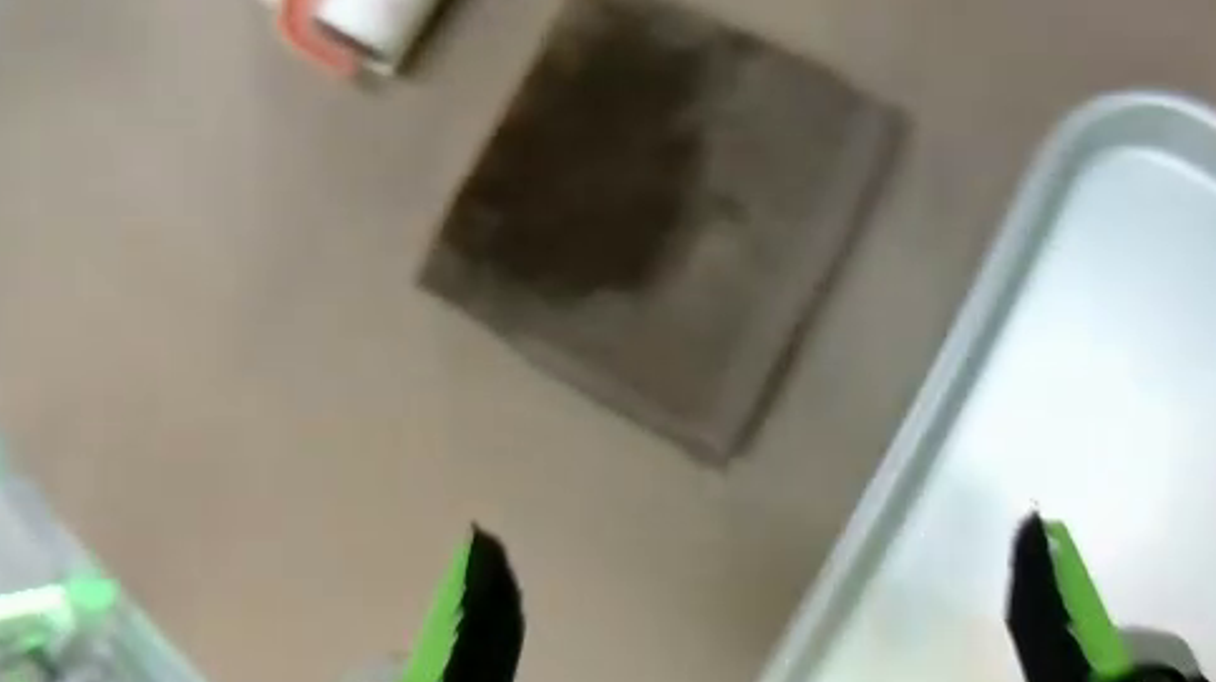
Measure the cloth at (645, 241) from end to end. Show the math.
Physical size ≈ 16.4 cm
Opposite edges: (568, 380), (759, 37)
Size in the image = √((759 - 568)² + (380 - 37)²) = 393 px
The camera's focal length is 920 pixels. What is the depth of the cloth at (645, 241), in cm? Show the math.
Distance = focal length · physical size / size in the image = 920 · 16.4 / 393 = 38.4 cm
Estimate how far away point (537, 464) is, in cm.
37.9
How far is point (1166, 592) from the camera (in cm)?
31.6
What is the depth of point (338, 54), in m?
0.390
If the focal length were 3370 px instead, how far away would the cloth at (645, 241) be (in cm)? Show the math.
Distance = focal length · physical size / size in the image = 3370 · 16.4 / 393 = 140.6 cm
